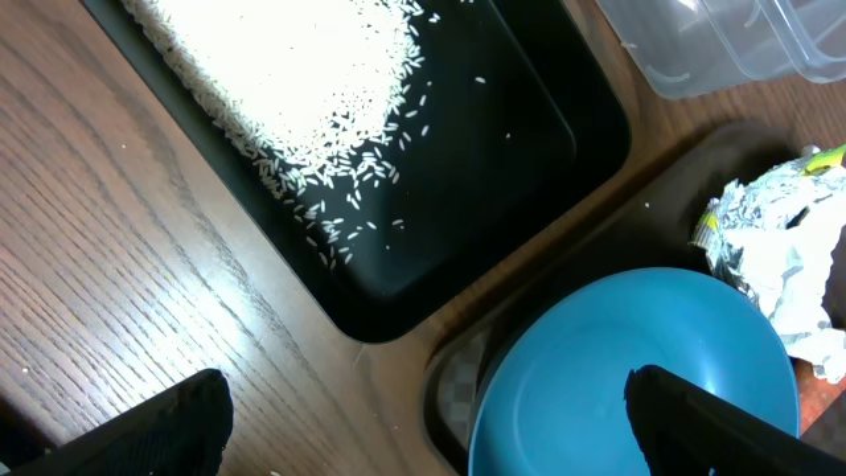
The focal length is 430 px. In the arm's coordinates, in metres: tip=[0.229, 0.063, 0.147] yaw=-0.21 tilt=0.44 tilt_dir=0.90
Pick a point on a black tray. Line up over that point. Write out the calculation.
Black tray: at (524, 146)
Spot straight below the gripper: (370, 279)
Gap right in the image: about 0.091 m
Gap up in the image: about 0.079 m
Image right, in the arm's axes = (cos(yaw), sin(yaw)) = (cos(-0.21), sin(-0.21)) = (0.978, -0.208)
Image up, in the arm's axes = (-sin(yaw), cos(yaw)) = (0.208, 0.978)
Move = gap right * image right + gap up * image up = 0.091 * (0.978, -0.208) + 0.079 * (0.208, 0.978) = (0.105, 0.058) m
Target = tip + move = (0.229, 0.063) + (0.105, 0.058) = (0.334, 0.121) m
Length of the move = sqrt(0.105^2 + 0.058^2) = 0.120 m
Already lined up (within 0.02 m)? 0.120 >= 0.02, so no
